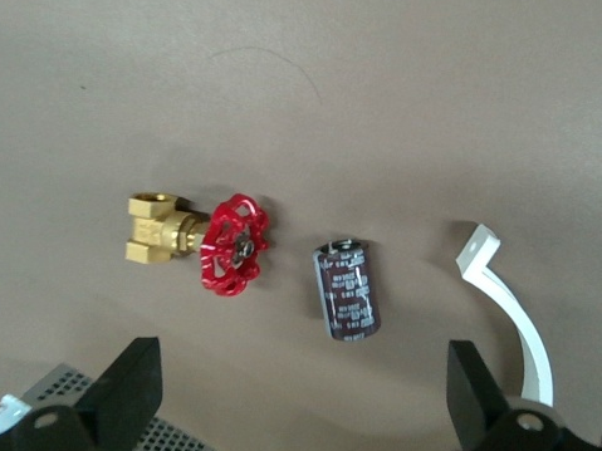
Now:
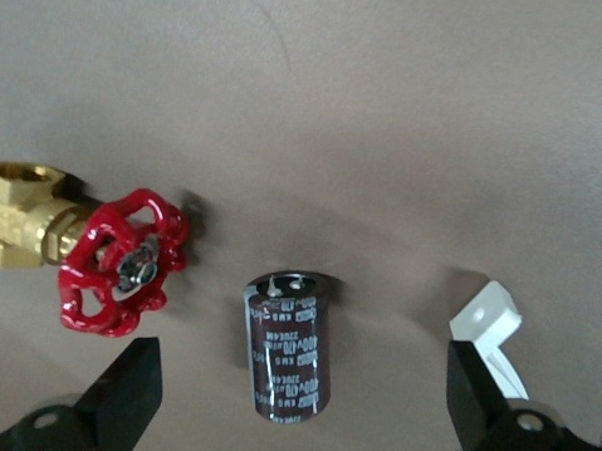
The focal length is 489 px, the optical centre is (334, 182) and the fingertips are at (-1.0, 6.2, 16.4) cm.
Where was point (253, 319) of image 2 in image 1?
[322, 270]
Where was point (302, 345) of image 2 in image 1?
[358, 282]
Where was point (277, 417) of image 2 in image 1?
[347, 336]
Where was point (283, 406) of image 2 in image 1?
[350, 327]
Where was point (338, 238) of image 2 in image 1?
[370, 211]
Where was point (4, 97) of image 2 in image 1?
[131, 150]
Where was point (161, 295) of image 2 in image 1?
[256, 266]
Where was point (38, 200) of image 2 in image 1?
[168, 212]
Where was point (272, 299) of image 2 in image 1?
[333, 254]
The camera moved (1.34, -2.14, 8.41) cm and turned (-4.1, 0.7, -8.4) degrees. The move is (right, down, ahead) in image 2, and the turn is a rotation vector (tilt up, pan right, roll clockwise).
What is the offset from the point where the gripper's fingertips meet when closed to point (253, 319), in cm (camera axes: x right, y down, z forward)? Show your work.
In image 1: (322, 270)
Lens distortion: small
With the camera's turn undone = (322, 270) rotated by (4.1, -0.7, 8.4) degrees = (306, 231)
Disparity in y = 231 - 319 = -88 px
Pixels from centre = 231 - 182 = 49 px
Depth = (focal length * move down - pixels from centre * move ahead) / disparity = (489 * (-2.14) - 49 * 8.41) / (-88) = (-1046.46 - 412.09) / (-88) = -1458.55 / (-88) = 16.6 cm
Right of the camera = (x - centre x) * depth / focal length = (253 - 334) * 16.6 / 489 = -2.7 cm
Down from the camera = (y - centre y) * depth / focal length = (319 - 182) * 16.6 / 489 = 4.7 cm
Offset = (right, down, depth) - fingertips = (-2.7, 4.7, 16.6) - (-1.0, 6.2, 16.4) = (-1.7, -1.5, 0.2) cm
Between the fingers? maybe
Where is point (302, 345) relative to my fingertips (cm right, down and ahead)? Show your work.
In image 1: (358, 282)
Lens distortion: small
With the camera's turn undone = (358, 282) rotated by (4.1, -0.7, 8.4) degrees = (340, 248)
Disparity in y = 248 - 345 = -97 px
Pixels from centre = 248 - 182 = 66 px
Depth = (focal length * move down - pixels from centre * move ahead) / disparity = (489 * (-2.14) - 66 * 8.41) / (-97) = (-1046.46 - 555.06) / (-97) = -1601.52 / (-97) = 16.5 cm
Right of the camera = (x - centre x) * depth / focal length = (302 - 334) * 16.5 / 489 = -1.1 cm
Down from the camera = (y - centre y) * depth / focal length = (345 - 182) * 16.5 / 489 = 5.5 cm
Offset = (right, down, depth) - fingertips = (-1.1, 5.5, 16.5) - (-1.0, 6.2, 16.4) = (-0.1, -0.7, 0.1) cm
Between the fingers? yes
